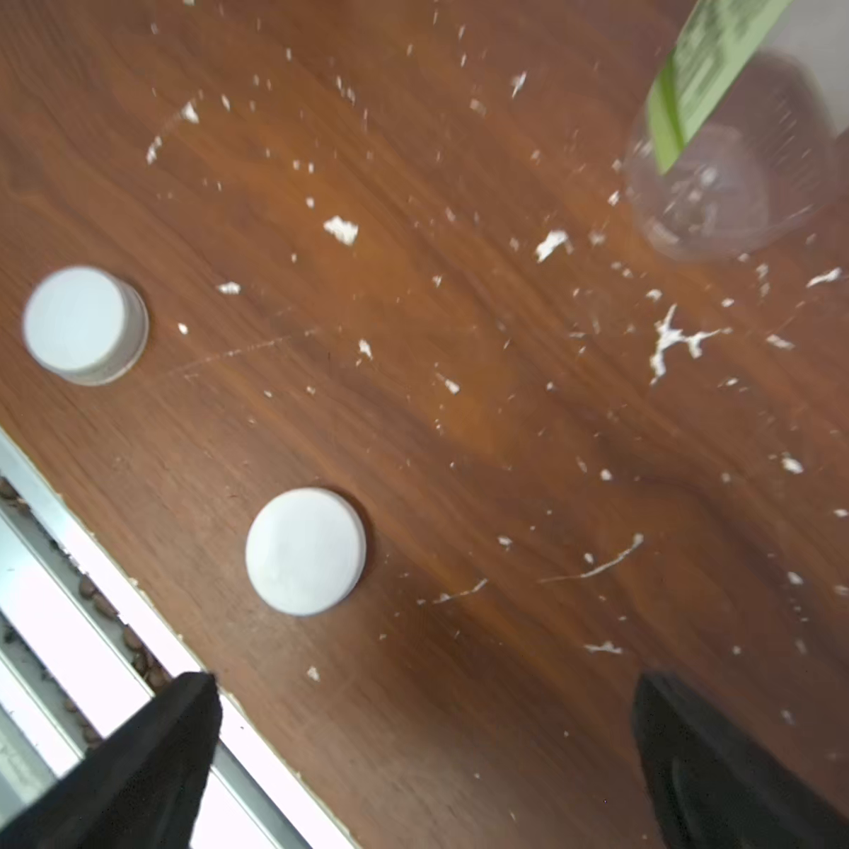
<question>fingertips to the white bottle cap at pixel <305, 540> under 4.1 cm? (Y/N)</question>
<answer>N</answer>
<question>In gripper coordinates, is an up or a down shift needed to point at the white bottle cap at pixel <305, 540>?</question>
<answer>down</answer>
